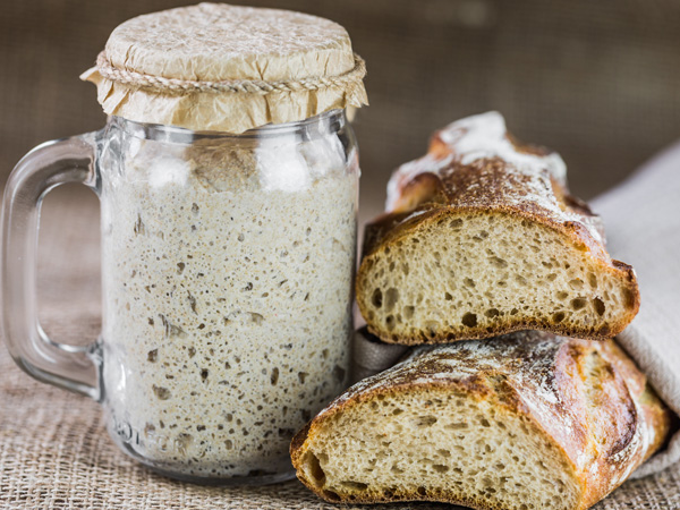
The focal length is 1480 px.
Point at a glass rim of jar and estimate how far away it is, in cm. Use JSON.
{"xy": [252, 134], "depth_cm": 44.3}
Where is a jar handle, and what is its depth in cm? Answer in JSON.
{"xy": [23, 265], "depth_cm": 48.2}
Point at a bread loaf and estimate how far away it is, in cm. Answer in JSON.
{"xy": [487, 246], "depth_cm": 46.0}
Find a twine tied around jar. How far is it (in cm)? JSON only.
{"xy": [229, 83], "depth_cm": 42.6}
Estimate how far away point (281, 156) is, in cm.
44.7
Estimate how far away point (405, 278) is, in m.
0.472
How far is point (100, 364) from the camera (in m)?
0.492
